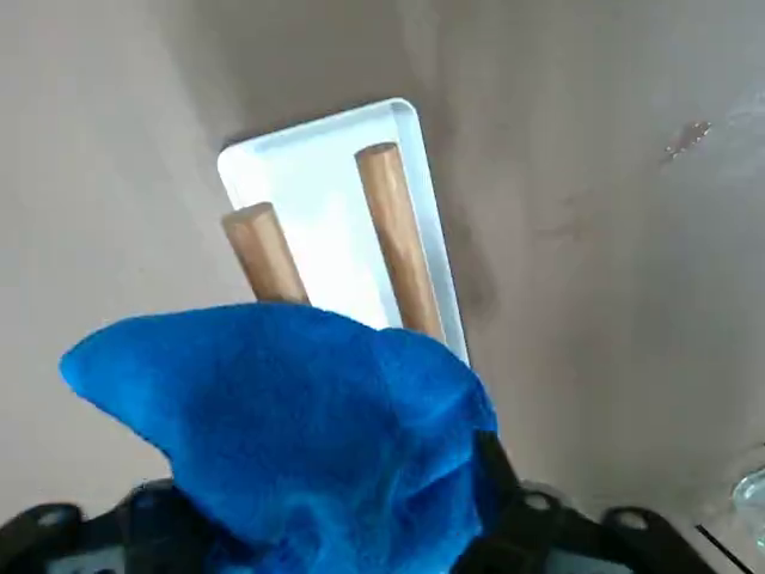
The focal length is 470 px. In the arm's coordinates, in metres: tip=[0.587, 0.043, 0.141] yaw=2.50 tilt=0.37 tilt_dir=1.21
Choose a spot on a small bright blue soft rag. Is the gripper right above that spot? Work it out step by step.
Small bright blue soft rag: at (314, 429)
Spot straight below the gripper: (360, 444)
Error right in the picture ≈ -0.012 m
Error up in the picture ≈ 0.028 m
Picture right, in the arm's axes = (cos(yaw), sin(yaw)) = (cos(2.50), sin(2.50)) = (-0.801, 0.598)
Picture up, in the arm's axes = (-sin(yaw), cos(yaw)) = (-0.598, -0.801)
Move = error right × picture right + error up × picture up = -0.012 × (-0.801, 0.598) + 0.028 × (-0.598, -0.801) = (-0.007, -0.030) m
New position = tip + move = (0.587, 0.043) + (-0.007, -0.030) = (0.580, 0.013) m
Distance to move = √((-0.007)² + (-0.030)²) = 0.031 m
Lined up (within 0.02 m)? 0.031 ≥ 0.02, so no
